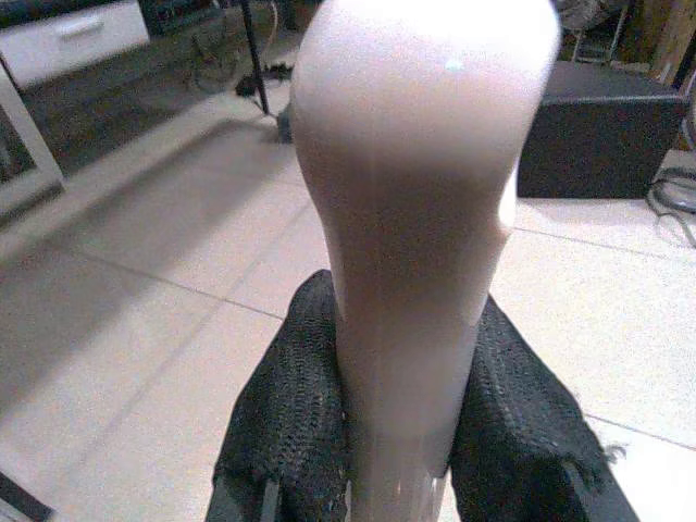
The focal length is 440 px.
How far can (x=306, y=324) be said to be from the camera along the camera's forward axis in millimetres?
71

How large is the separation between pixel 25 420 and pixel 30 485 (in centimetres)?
13.7

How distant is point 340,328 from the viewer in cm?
6.1

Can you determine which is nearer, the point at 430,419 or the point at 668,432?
the point at 430,419

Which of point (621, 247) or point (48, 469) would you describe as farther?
point (621, 247)

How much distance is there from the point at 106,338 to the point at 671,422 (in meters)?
1.088

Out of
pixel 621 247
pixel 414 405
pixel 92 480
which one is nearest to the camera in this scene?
pixel 414 405

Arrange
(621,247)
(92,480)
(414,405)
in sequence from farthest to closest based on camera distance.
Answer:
(621,247) → (92,480) → (414,405)

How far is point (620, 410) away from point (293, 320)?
34.50 inches

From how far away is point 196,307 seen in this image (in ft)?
3.261

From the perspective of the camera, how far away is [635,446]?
720 mm

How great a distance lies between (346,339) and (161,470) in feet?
2.674

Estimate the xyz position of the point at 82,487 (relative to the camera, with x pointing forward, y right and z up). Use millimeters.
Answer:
(719, -440, -369)

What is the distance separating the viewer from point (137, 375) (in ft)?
2.855

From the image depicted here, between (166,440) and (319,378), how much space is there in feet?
2.721

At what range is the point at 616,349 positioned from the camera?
85.4cm

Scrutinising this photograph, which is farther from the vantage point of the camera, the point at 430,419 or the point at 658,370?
the point at 658,370

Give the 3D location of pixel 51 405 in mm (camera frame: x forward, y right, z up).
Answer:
(834, -568, -272)

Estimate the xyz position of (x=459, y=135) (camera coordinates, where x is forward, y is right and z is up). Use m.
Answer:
(0.062, 0.015, 0.018)

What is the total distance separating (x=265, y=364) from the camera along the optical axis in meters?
0.070

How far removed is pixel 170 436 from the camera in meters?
0.775

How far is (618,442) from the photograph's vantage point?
72.8cm

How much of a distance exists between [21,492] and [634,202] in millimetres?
1496
